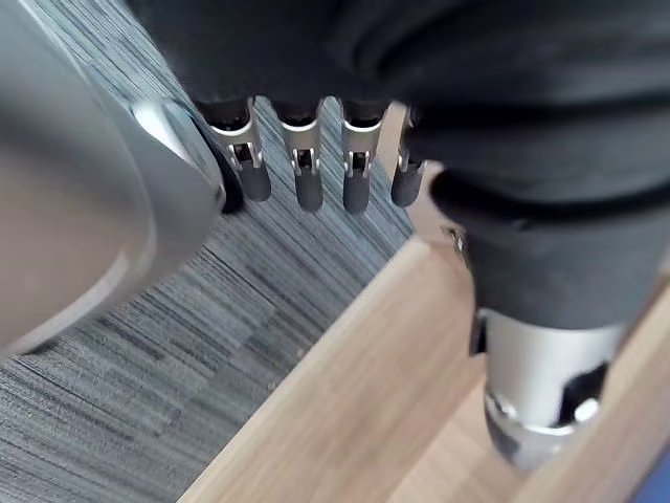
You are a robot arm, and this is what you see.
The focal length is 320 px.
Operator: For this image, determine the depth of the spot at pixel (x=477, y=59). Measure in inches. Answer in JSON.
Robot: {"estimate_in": 1.4}
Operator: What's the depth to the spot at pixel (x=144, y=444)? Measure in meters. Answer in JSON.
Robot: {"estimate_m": 0.563}
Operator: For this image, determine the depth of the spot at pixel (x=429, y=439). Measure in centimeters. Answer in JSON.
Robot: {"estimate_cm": 70.2}
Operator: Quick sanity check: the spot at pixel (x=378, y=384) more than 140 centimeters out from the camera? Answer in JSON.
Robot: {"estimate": false}
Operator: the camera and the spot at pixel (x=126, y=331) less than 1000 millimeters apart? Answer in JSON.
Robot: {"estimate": true}
